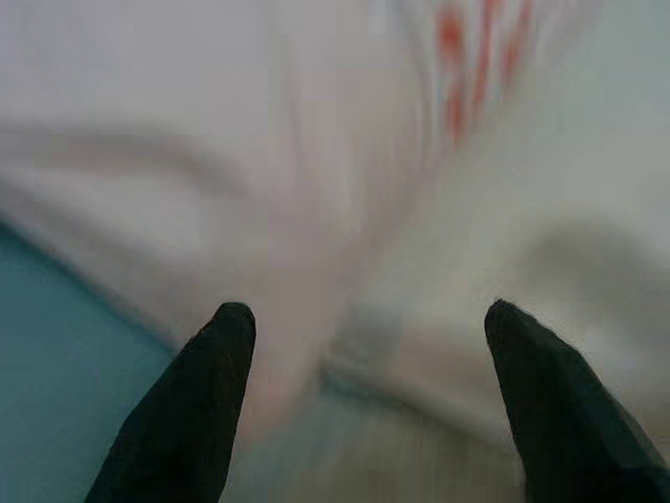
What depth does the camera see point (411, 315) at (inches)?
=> 15.2
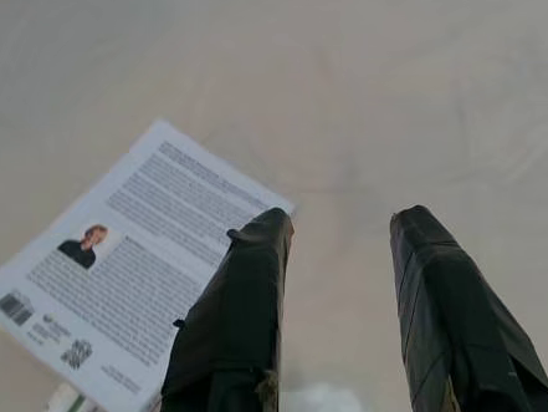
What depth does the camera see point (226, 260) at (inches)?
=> 3.2
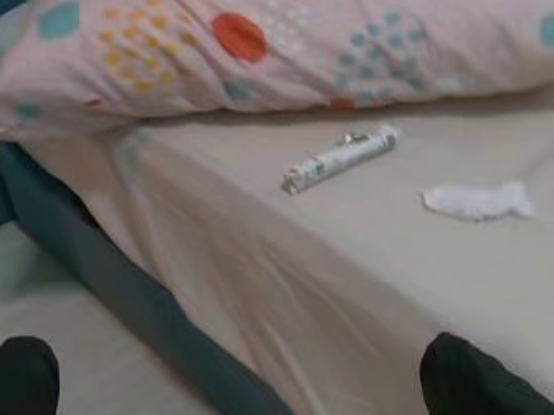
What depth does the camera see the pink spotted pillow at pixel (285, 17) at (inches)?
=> 28.7
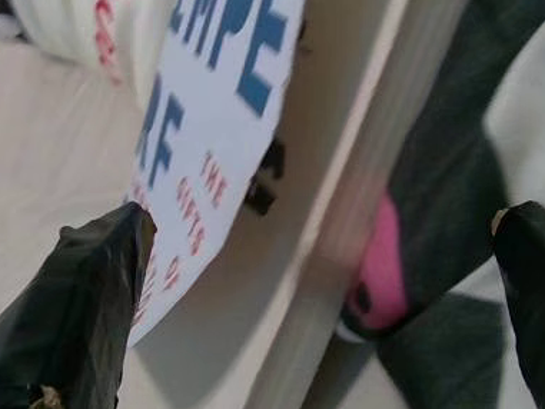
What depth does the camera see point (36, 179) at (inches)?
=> 15.8
